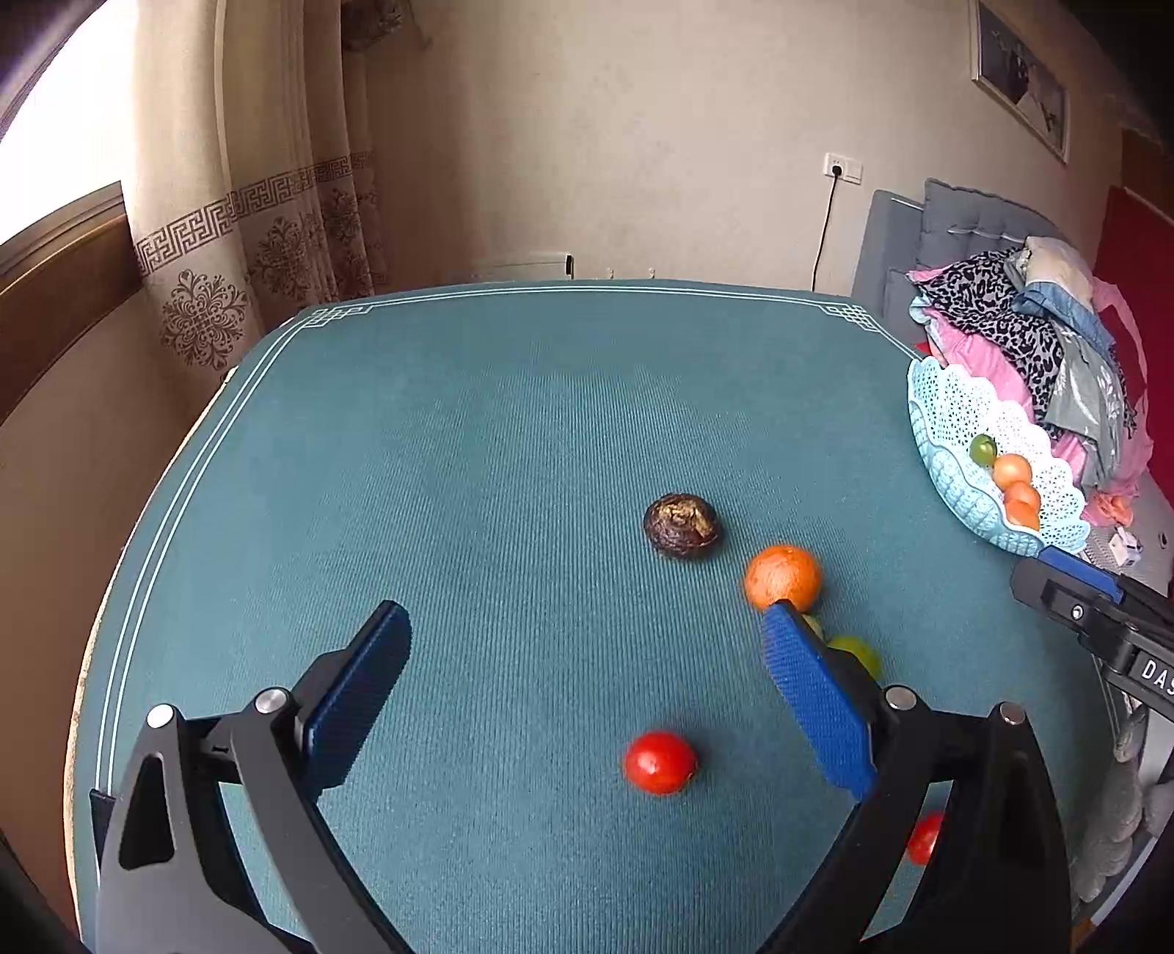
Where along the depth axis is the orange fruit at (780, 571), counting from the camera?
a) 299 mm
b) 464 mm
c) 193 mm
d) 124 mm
c) 193 mm
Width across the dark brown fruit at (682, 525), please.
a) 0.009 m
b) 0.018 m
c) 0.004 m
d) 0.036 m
d) 0.036 m
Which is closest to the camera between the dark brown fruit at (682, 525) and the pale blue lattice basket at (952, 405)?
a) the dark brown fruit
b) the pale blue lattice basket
a) the dark brown fruit
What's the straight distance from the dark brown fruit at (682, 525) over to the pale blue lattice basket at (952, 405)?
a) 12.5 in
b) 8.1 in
a) 12.5 in
